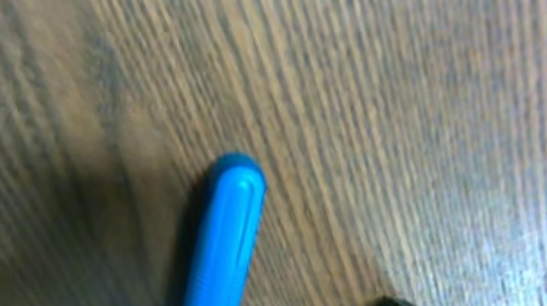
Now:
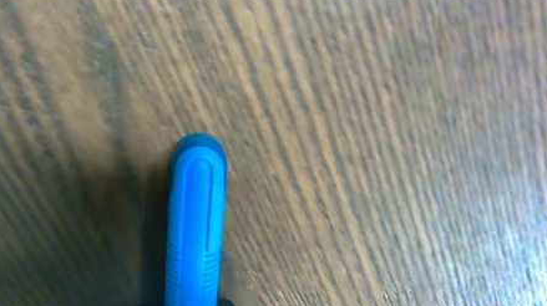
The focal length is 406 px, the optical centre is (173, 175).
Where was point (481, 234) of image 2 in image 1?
[460, 246]
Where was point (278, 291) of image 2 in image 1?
[264, 297]
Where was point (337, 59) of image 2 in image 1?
[328, 74]
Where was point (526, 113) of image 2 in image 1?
[504, 133]
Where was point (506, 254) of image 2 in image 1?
[483, 266]
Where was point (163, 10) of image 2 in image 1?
[163, 20]
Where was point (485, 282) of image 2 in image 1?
[462, 293]
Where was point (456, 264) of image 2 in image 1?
[436, 274]
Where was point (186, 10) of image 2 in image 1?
[184, 21]
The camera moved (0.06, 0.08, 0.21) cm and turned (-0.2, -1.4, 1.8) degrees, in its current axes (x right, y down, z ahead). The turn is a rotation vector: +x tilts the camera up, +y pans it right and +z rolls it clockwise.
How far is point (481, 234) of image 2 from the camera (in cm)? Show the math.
In image 1: (460, 246)
Lens distortion: small
Corrected for the turn = (460, 246) rotated by (0.2, 1.4, -1.8) degrees = (477, 236)
Disparity in x = 477 − 481 = -4 px, too small to triangulate
Depth ≈ 8.5 cm
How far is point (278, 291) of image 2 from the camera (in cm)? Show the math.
In image 1: (264, 297)
Lens distortion: small
Corrected for the turn = (264, 297) rotated by (0.2, 1.4, -1.8) degrees = (278, 293)
Disparity in y = 293 − 291 = 2 px, too small to triangulate
Depth ≈ 9.4 cm
